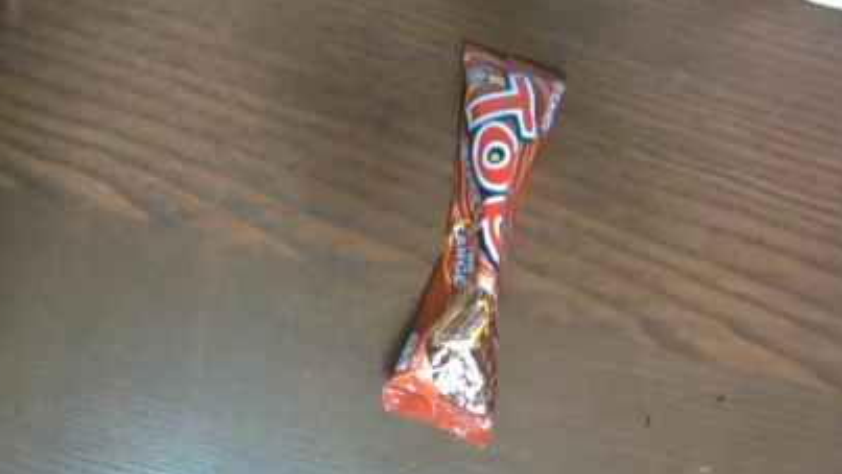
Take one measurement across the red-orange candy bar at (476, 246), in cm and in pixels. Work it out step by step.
True size ≈ 17.2 cm
Edge pixels: (434, 424), (521, 60)
Apparent size = √((521 − 434)² + (424 − 60)²) = 374 px
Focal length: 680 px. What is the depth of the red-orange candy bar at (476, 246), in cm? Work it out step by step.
Distance = focal length × true size / apparent size = 680 × 17.2 / 374 = 31.3 cm
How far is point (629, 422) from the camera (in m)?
0.331
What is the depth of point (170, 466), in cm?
32.2
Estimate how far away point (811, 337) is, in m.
0.334
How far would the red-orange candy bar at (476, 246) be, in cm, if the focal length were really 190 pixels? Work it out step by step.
Distance = focal length × true size / apparent size = 190 × 17.2 / 374 = 8.7 cm
